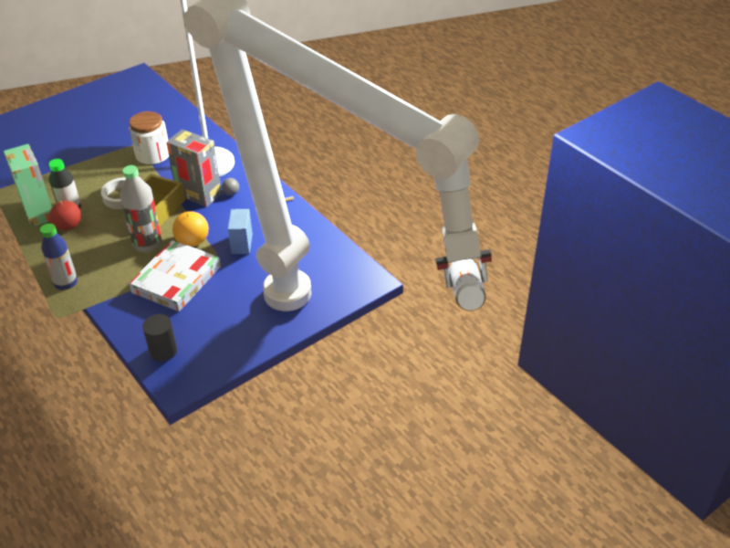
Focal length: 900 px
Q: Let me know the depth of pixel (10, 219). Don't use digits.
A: seven feet
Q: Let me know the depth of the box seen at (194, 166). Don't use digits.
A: seven feet
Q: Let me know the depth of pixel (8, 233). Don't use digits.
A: eleven feet
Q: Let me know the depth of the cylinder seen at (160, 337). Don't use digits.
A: six feet
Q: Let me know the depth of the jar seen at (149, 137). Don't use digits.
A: seven feet
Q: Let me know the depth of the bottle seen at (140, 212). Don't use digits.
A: six feet
